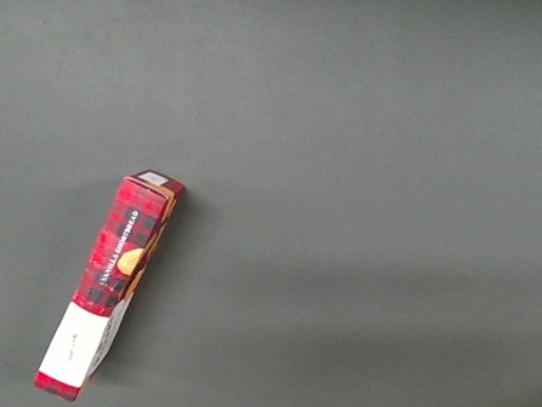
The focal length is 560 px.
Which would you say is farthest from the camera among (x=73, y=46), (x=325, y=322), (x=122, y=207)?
(x=325, y=322)

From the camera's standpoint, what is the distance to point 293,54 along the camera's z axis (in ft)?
1.77

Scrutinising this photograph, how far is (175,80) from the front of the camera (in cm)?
53.8

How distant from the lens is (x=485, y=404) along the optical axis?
0.59 m

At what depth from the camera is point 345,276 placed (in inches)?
22.31

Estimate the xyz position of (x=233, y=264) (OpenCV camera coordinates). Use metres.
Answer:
(-0.038, 0.063, 0.563)

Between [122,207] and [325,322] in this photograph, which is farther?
[325,322]

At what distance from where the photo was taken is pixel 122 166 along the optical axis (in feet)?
1.80

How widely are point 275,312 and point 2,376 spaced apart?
298 millimetres

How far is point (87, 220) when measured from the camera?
0.55 metres

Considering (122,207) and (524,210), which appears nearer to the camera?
(122,207)

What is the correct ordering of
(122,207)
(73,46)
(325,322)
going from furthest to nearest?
1. (325,322)
2. (73,46)
3. (122,207)

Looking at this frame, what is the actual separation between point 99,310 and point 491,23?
1.478 feet

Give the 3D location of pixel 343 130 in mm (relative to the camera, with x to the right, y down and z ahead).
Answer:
(71, -70, 549)

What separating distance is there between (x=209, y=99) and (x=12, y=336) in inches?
12.57

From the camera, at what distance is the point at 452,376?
0.59 m

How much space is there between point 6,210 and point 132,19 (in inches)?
8.81

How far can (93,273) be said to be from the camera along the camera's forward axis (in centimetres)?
48.1

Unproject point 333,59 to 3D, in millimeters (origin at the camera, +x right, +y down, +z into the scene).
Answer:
(60, -137, 540)

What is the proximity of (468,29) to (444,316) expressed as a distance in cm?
28.6

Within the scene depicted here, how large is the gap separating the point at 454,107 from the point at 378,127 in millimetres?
76

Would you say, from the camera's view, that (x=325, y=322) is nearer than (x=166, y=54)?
No

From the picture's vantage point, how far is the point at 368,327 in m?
0.58
